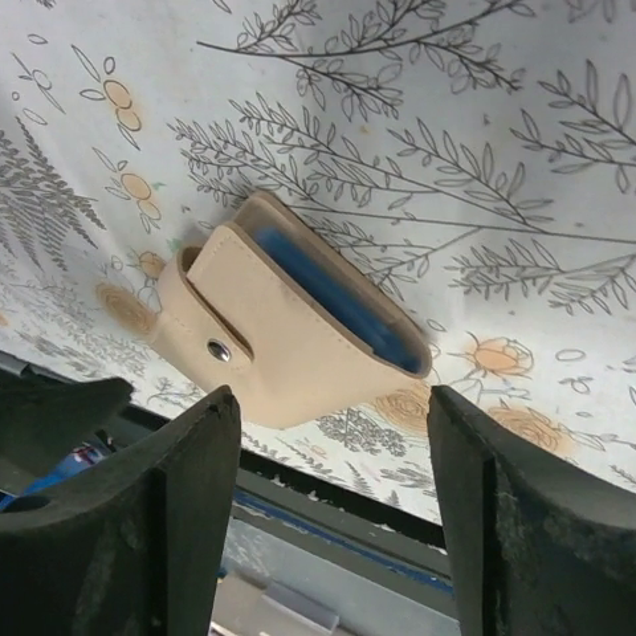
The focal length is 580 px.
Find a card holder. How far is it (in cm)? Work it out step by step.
Location: (247, 334)
Edge pixels: (184, 247), (360, 402)
Span in the image = sqrt((360 - 184)^2 + (402 - 247)^2) = 235 px
Actual span: about 8.2 cm
Depth = focal length * actual span / span in the image = 580 * 8.2 / 235 = 20.2 cm
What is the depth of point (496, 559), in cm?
8.6
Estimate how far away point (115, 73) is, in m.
0.160
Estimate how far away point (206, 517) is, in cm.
10.9
